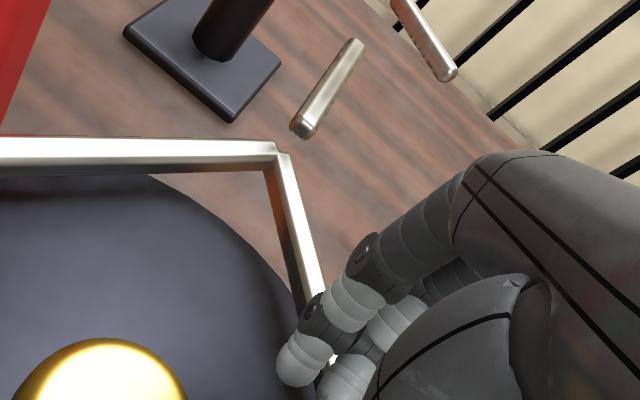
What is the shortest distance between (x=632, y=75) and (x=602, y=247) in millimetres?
1863

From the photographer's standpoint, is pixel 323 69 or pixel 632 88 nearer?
pixel 323 69

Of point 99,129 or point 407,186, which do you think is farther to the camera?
point 407,186

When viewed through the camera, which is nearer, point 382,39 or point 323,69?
point 323,69

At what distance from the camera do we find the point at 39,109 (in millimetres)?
348

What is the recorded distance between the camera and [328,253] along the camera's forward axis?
0.431 m

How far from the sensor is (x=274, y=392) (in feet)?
0.587

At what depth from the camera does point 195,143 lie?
190 mm

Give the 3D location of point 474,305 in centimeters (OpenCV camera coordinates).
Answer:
(2.1, 1.4, 7.9)

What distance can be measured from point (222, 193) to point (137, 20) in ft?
0.463

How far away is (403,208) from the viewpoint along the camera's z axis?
51.8cm

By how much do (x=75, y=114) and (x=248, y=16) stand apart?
13.9 cm

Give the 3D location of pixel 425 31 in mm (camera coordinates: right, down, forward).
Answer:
(40, -63, 222)

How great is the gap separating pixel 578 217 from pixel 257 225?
33.5 centimetres

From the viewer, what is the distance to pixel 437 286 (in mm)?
146

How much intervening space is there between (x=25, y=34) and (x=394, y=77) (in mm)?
461

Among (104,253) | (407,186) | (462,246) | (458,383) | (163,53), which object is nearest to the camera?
(458,383)

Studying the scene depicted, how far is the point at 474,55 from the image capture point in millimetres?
1790

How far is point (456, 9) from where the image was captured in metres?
1.724

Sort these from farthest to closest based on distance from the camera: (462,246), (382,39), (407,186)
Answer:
(382,39) > (407,186) > (462,246)

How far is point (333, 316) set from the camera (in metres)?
0.145

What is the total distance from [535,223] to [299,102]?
0.434 metres

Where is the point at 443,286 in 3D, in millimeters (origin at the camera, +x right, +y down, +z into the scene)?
(30, 21, 145)
